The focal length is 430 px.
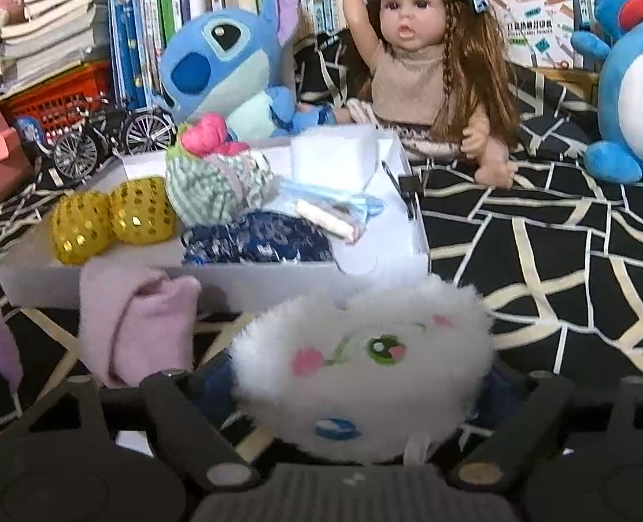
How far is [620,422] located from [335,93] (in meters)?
0.490

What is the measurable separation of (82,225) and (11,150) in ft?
1.089

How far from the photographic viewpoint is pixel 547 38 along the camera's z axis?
0.414 metres

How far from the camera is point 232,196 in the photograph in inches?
12.64

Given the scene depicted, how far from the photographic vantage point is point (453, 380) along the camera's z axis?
115 millimetres

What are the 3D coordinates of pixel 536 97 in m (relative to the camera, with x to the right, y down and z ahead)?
(0.243, -0.187, 0.422)

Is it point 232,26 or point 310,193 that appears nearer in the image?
point 310,193

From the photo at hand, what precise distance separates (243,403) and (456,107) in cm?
35.5

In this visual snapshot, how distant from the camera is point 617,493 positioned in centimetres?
4.7

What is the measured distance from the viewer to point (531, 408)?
0.080m

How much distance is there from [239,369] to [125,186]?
0.260 metres

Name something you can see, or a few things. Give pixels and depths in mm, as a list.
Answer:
- white plush (368, 371): 116 mm

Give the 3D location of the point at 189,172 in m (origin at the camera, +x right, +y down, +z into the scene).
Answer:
(-0.100, -0.066, 0.311)

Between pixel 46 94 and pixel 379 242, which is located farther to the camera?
pixel 46 94

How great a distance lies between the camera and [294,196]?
336 mm

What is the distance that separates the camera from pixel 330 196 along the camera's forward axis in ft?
1.036

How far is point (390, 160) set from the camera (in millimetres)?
367

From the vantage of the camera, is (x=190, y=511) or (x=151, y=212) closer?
(x=190, y=511)
